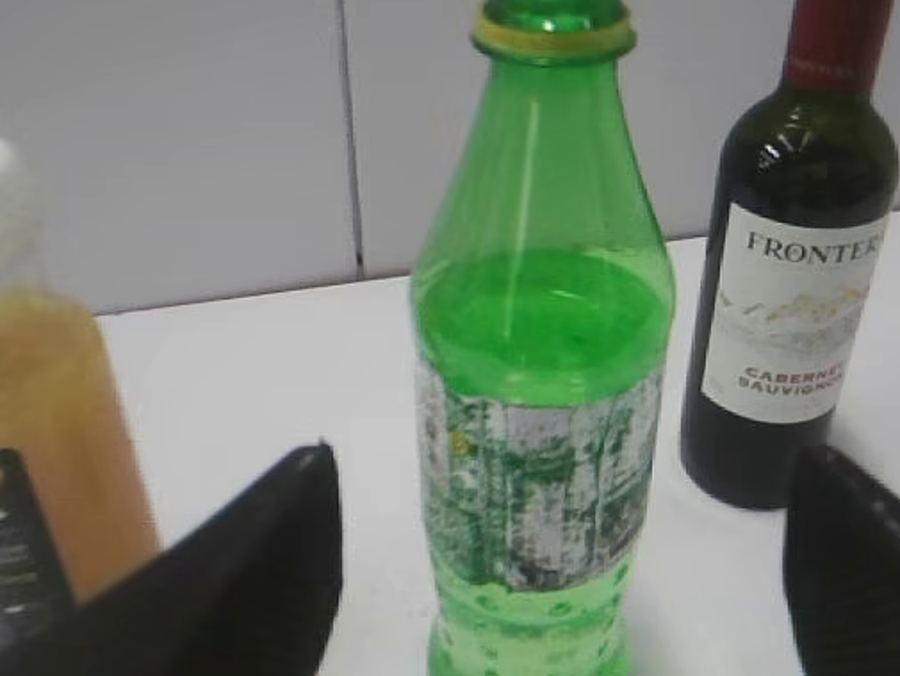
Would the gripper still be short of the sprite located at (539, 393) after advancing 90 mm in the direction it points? no
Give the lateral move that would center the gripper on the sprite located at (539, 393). It's 4 mm to the left.
